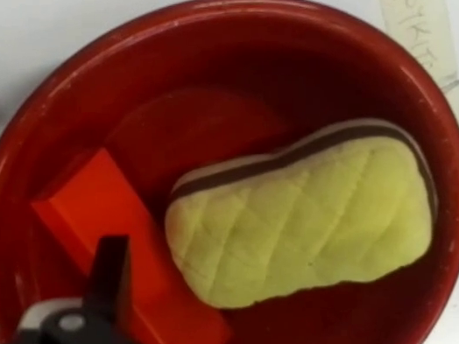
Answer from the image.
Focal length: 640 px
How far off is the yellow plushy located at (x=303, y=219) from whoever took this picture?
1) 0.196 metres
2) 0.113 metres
1)
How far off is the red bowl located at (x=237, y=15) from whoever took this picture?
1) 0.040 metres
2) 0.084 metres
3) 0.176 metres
3)
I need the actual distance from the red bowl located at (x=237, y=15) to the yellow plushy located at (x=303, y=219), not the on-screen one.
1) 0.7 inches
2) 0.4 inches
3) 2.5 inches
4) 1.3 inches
3)
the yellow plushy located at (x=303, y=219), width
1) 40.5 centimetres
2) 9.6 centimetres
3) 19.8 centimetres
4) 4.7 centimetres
4)
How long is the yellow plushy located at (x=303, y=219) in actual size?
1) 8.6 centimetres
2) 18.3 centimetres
1)
